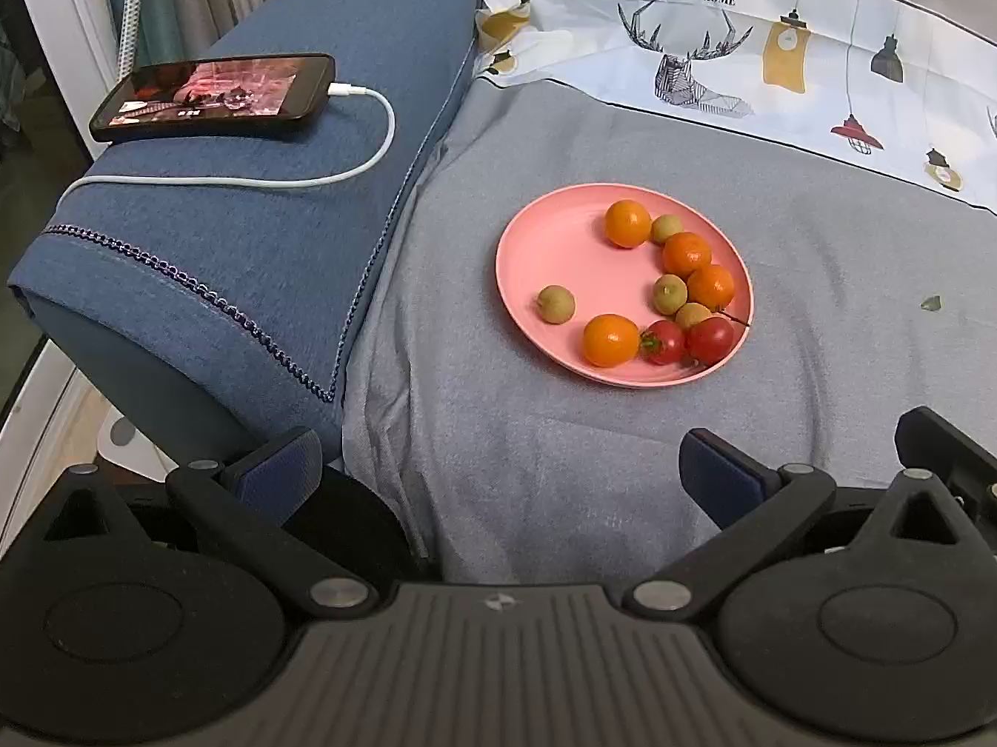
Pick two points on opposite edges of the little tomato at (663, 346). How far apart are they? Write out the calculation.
Physical span ≈ 3.2 cm
Endpoints: (663, 319), (663, 364)
Span in the image = 364 - 319 = 45 px
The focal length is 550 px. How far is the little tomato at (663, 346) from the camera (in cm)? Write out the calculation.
Distance from the camera = focal length × physical span / span in the image = 550 × 3.2 / 45 = 39.1 cm
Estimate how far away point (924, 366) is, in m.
0.38
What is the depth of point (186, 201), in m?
0.26
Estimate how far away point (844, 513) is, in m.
0.08
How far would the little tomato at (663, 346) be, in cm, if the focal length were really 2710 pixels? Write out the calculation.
Distance from the camera = focal length × physical span / span in the image = 2710 × 3.2 / 45 = 192.7 cm
